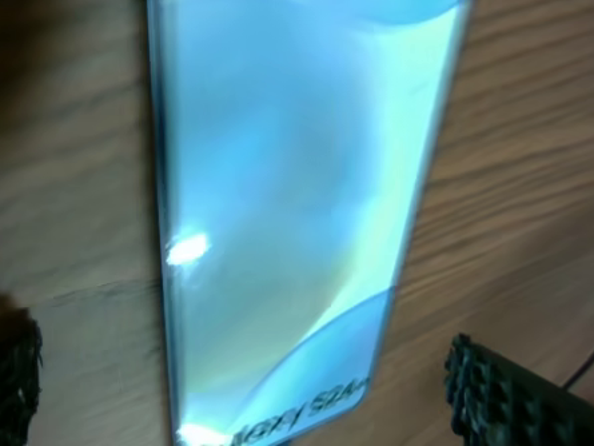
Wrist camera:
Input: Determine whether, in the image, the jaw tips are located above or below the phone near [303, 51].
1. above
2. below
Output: 2. below
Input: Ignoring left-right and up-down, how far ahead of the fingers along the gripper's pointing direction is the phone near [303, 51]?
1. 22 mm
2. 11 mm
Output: 1. 22 mm
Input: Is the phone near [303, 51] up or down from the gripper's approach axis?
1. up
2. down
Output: 1. up
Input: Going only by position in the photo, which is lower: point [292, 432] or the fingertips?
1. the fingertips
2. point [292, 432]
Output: 2. point [292, 432]
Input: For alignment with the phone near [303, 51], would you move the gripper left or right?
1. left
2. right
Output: 2. right
